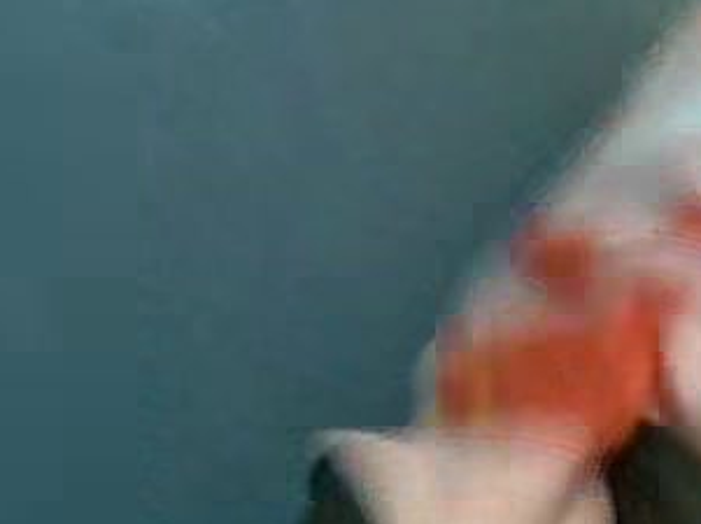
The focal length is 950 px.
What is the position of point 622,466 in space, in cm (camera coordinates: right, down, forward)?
(2.7, 2.0, 8.9)

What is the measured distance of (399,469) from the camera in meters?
0.09

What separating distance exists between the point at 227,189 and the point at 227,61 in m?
0.03

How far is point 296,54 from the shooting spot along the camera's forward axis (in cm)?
26.6

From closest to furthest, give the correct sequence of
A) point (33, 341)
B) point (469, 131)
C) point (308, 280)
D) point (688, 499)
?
point (688, 499) < point (33, 341) < point (308, 280) < point (469, 131)

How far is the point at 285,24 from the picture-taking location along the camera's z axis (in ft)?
0.87

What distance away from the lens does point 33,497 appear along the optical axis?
0.19 meters

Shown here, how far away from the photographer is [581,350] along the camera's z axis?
10.5cm

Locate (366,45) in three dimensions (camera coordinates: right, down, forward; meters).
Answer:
(0.006, -0.065, 0.289)

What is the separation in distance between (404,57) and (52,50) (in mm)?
122

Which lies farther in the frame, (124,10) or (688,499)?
(124,10)

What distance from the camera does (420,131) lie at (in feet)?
0.98

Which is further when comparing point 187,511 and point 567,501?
point 187,511

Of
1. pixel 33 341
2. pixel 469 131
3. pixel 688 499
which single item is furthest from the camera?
pixel 469 131

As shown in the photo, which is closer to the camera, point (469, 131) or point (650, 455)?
point (650, 455)

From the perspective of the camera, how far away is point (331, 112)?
271 mm

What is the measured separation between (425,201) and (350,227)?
37 millimetres

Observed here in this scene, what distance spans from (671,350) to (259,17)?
0.18 metres

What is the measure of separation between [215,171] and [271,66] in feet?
0.13

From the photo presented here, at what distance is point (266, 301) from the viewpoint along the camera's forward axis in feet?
0.79

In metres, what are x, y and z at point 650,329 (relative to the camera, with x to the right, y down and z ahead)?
(0.035, 0.008, 0.108)

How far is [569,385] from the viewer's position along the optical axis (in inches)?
3.97

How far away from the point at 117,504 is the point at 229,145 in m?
0.09
